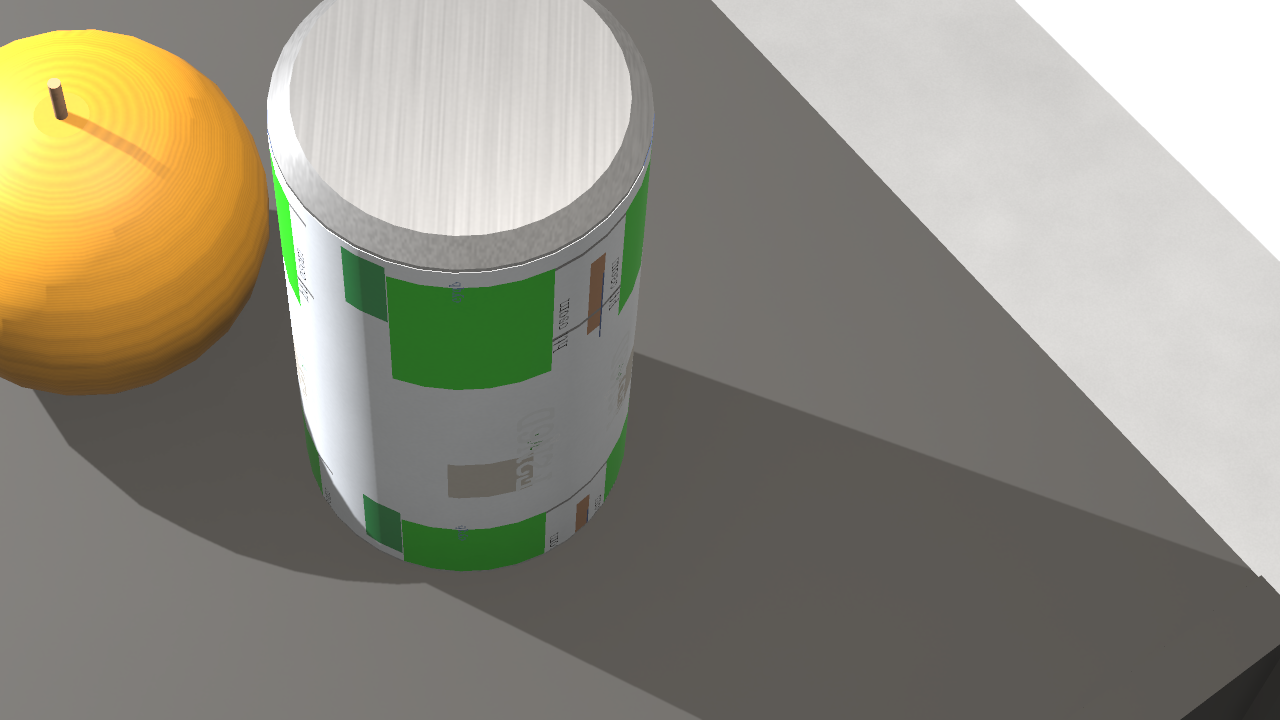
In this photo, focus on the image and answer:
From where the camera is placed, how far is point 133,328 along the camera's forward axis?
51.8 centimetres

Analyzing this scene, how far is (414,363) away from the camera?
0.47 meters

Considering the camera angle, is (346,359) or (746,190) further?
(746,190)

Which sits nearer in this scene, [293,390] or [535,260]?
[535,260]

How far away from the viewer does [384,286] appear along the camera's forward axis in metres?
0.45

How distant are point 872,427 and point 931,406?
0.046 feet

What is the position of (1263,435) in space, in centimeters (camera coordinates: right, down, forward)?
(19.7, 2.4, 84.9)

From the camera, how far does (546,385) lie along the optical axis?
1.581ft

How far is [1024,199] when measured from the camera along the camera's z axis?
2.921 ft

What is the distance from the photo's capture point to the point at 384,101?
452 mm

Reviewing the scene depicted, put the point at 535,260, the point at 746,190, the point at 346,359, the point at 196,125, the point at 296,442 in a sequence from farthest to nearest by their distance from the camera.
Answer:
the point at 746,190, the point at 296,442, the point at 196,125, the point at 346,359, the point at 535,260

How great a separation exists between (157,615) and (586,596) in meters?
0.09

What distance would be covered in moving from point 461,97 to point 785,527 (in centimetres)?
14.0

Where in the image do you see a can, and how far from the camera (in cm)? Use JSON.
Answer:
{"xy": [462, 265], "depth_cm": 44.1}

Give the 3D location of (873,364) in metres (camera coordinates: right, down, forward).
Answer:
(0.050, 0.001, 0.573)

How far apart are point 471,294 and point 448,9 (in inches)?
2.05

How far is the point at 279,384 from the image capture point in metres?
0.56

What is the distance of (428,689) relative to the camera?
530mm
